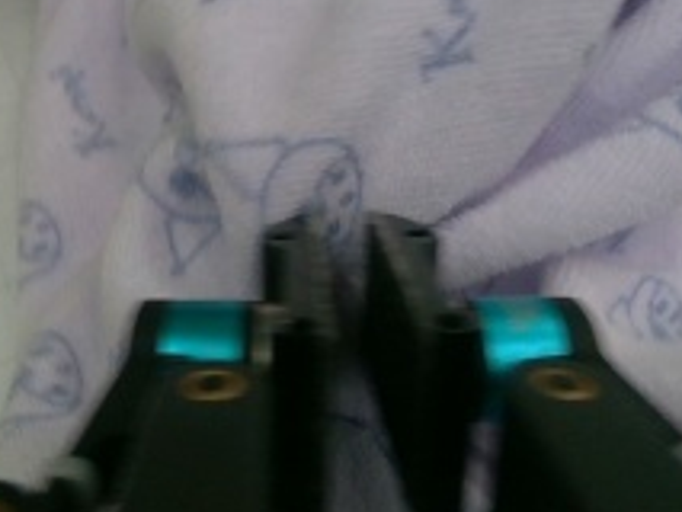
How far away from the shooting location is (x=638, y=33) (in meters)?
0.129

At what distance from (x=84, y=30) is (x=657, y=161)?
132 mm

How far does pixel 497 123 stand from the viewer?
118 millimetres

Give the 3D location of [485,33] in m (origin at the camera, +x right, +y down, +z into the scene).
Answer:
(0.023, -0.036, 0.116)

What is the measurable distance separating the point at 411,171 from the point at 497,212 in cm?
1.6

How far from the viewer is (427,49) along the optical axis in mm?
116

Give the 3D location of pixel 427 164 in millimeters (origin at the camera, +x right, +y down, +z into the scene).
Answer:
(14, -15, 117)

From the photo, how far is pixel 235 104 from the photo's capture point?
116 mm

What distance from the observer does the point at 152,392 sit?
0.067 meters

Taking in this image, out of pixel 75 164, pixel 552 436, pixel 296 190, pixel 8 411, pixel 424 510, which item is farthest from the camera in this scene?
pixel 75 164

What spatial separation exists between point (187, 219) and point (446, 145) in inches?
1.98

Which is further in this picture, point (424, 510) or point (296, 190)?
point (296, 190)

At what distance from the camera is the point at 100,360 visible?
136 millimetres

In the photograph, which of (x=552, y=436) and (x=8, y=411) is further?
(x=8, y=411)

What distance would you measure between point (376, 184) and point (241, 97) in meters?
0.027

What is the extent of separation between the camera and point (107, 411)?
69mm

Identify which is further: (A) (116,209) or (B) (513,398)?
(A) (116,209)

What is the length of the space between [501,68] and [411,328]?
0.055 metres

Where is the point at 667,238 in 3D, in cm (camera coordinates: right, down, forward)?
(6.3, -0.4, 14.3)

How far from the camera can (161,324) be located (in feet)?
0.265

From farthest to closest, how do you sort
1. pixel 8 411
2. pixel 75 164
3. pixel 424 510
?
pixel 75 164
pixel 8 411
pixel 424 510

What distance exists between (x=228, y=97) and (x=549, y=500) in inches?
3.22

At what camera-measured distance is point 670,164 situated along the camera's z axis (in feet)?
0.380
